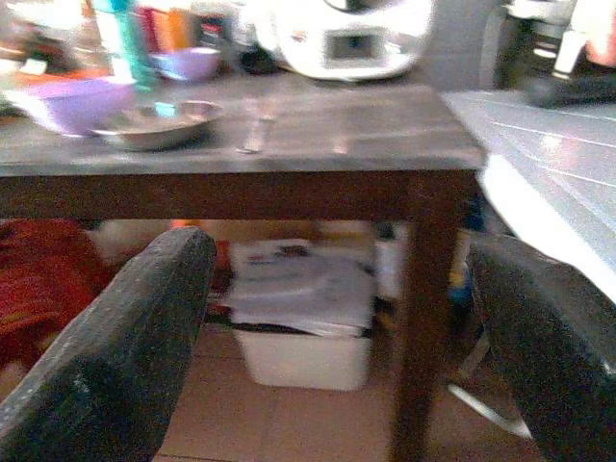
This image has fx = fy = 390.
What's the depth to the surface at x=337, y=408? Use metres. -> 0.970
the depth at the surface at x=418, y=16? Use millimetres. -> 734
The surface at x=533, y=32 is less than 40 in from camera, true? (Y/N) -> Y
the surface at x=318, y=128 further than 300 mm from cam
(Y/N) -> Y
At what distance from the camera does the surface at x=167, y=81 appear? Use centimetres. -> 95.0
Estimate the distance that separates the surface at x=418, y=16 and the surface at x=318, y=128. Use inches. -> 15.5
